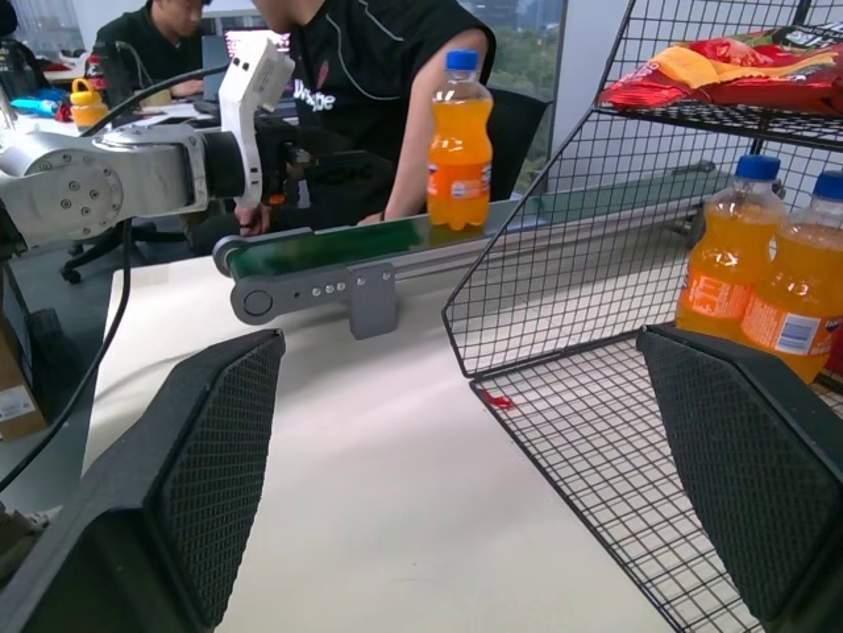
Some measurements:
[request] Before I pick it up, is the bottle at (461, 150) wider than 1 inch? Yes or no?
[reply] Yes.
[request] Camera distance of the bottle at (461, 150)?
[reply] 19.4 inches.
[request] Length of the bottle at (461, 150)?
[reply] 6.4 inches.
